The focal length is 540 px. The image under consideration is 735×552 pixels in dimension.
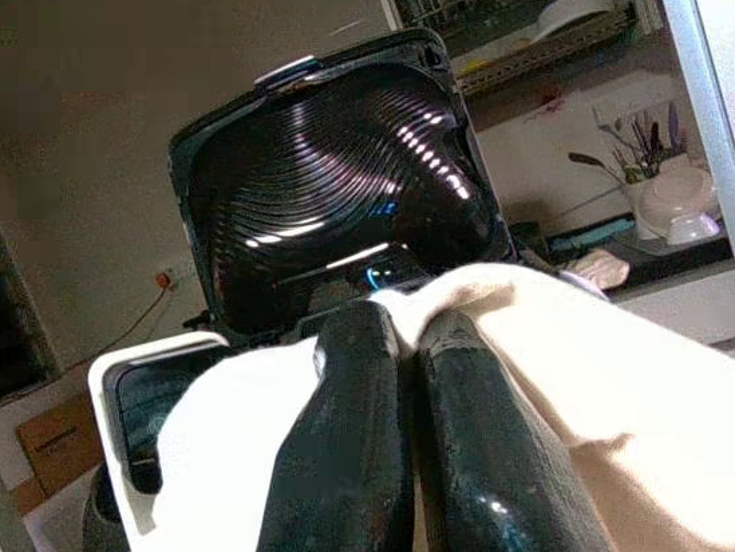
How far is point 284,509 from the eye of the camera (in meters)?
0.059

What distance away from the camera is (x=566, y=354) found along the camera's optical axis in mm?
87

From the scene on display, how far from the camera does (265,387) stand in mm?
99

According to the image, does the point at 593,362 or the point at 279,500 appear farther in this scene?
the point at 593,362

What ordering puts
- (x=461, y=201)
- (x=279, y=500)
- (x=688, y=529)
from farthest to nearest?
1. (x=461, y=201)
2. (x=688, y=529)
3. (x=279, y=500)

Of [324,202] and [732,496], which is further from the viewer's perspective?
[324,202]

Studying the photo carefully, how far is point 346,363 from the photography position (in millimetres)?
75

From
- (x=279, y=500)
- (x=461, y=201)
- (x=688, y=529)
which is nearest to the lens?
(x=279, y=500)

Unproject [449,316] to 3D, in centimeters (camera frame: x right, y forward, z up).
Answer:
(1.3, 8.7, -0.7)

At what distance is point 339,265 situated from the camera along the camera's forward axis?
32.68 inches

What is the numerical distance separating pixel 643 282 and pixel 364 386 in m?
1.121

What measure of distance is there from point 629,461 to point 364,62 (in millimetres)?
798

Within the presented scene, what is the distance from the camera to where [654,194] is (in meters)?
1.173

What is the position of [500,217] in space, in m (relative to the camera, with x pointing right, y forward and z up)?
(0.200, 0.822, 0.088)

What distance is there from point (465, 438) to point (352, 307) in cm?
3.4

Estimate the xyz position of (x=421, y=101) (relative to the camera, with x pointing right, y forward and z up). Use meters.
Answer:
(0.079, 0.806, 0.260)

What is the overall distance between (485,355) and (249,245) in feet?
2.570

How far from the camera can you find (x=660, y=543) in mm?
83

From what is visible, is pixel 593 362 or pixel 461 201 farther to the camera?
pixel 461 201

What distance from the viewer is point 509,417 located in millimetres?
65

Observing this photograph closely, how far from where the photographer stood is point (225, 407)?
0.107m

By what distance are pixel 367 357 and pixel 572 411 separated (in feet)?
0.117
